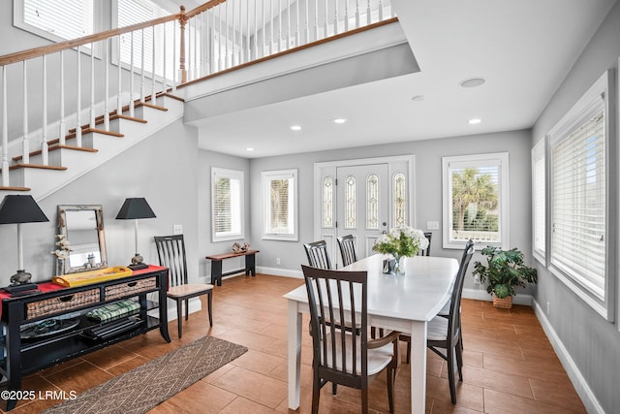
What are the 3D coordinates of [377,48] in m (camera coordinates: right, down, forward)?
(0.56, -1.31, 2.73)

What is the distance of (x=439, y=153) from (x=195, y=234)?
12.2 ft

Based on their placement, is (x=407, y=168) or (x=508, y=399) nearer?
(x=508, y=399)

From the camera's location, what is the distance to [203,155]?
5.75 meters

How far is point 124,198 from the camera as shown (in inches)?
138

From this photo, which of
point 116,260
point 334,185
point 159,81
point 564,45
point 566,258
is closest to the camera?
point 564,45

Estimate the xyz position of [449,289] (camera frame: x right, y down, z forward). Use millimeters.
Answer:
(977, 579, 2307)

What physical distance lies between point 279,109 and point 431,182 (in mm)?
2757

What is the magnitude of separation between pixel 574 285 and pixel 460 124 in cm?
239

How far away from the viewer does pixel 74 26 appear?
13.0 ft

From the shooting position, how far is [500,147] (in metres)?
4.57

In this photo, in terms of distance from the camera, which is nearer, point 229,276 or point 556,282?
point 556,282

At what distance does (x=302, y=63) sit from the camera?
10.1 ft

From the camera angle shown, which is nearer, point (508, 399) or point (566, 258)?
point (508, 399)

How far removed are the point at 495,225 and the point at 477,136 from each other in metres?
1.30

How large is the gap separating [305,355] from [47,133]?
11.6ft

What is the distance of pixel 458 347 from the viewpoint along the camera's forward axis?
2.53 m

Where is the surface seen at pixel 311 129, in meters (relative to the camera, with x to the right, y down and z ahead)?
(0.02, -1.04, 4.39)

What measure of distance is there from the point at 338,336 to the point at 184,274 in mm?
2571

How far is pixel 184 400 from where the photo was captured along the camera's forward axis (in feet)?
7.50

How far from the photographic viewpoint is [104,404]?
223 centimetres

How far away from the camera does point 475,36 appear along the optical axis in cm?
207

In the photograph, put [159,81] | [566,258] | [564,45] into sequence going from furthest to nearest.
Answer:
[159,81] → [566,258] → [564,45]
